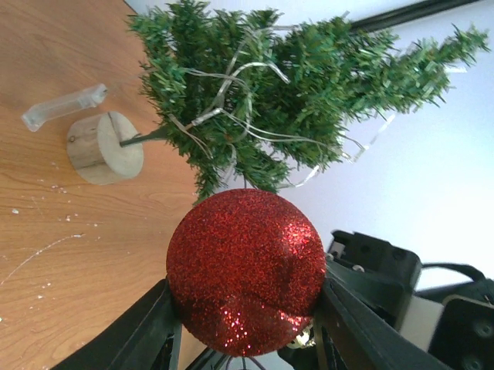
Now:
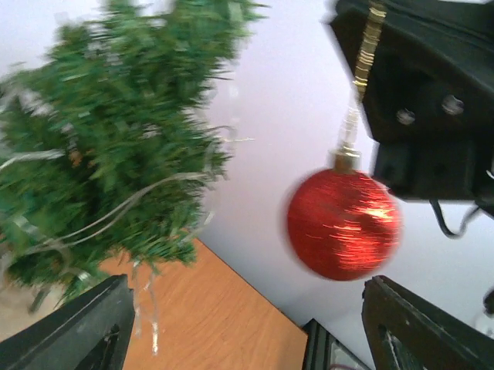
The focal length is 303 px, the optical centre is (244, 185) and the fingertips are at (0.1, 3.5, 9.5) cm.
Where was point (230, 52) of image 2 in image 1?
[402, 107]
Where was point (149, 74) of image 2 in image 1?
[352, 79]
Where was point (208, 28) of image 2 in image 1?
[406, 85]
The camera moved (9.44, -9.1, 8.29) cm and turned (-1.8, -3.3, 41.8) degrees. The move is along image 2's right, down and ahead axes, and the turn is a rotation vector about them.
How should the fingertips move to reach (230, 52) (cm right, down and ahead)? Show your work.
Same point in image 1: (402, 107)
Lens distortion: small
Without the rotation = (402, 107) rotated by (1.8, 3.3, -41.8) degrees = (325, 0)
Disparity in x = 325 - 230 = 95 px
Pixels from centre = 325 - 244 = 81 px
Depth = (focal length × move right - pixels from centre × move ahead) / disparity = (303 × 9.44 - 81 × 8.29) / 95 = (2860.32 - 671.49) / 95 = 2188.83 / 95 = 23.0 cm
Right of the camera = (x - centre x) × depth / focal length = (230 - 244) × 23.0 / 303 = -1.1 cm
Down from the camera = (y - centre y) × depth / focal length = (52 - 185) × 23.0 / 303 = -10.1 cm
From the fingertips = (right, down, depth) - fingertips = (-1.1, -10.1, 23.0) - (0.1, 3.5, 9.5) = (-1.2, -13.6, 13.5) cm
Between the fingers? no
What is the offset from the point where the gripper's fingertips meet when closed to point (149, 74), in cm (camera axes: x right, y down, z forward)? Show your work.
Same point in image 1: (352, 79)
Lens distortion: small
Without the rotation = (352, 79) rotated by (1.8, 3.3, -41.8) degrees = (267, 15)
Disparity in x = 267 - 149 = 118 px
Pixels from centre = 267 - 244 = 23 px
Depth = (focal length × move right - pixels from centre × move ahead) / disparity = (303 × 9.44 - 23 × 8.29) / 118 = (2860.32 - 190.67) / 118 = 2669.65 / 118 = 22.6 cm
Right of the camera ≈ -7.2 cm
Down from the camera ≈ -8.4 cm
From the fingertips = (right, down, depth) - fingertips = (-7.2, -8.4, 22.6) - (0.1, 3.5, 9.5) = (-7.3, -11.9, 13.1) cm
Between the fingers? no
